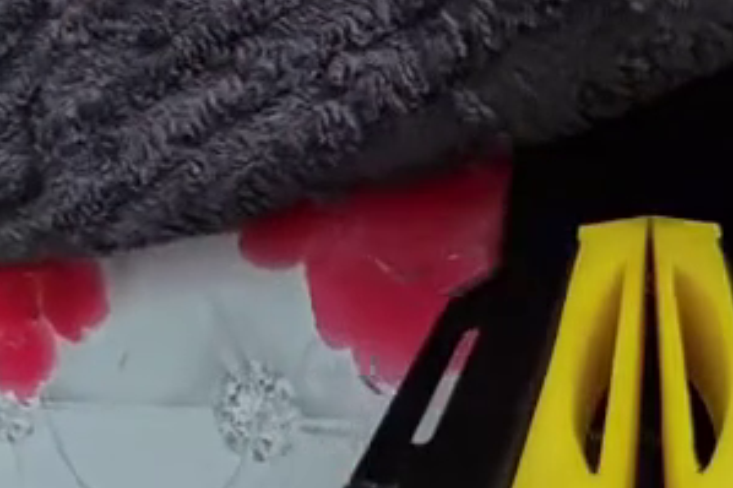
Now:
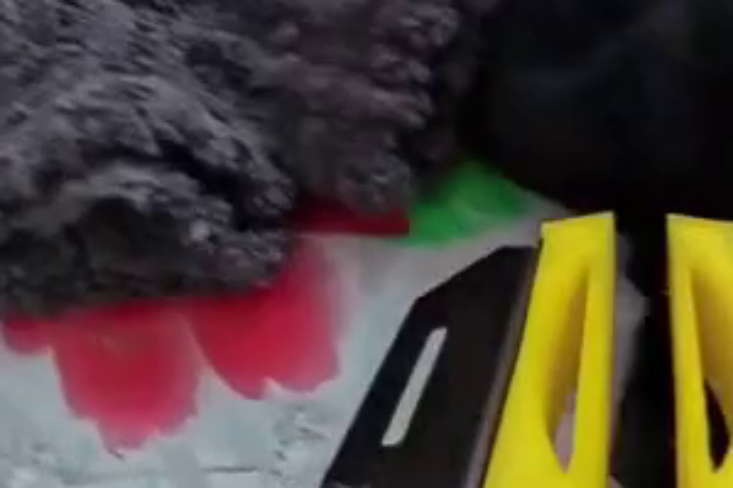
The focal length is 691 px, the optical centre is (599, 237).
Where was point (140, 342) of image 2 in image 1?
[416, 263]
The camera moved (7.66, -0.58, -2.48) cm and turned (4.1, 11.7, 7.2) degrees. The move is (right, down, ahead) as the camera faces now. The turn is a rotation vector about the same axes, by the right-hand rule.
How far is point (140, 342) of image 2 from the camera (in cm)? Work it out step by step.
In image 1: (416, 263)
Lens distortion: too large to triangulate
Estimated depth ≈ 24.0 cm
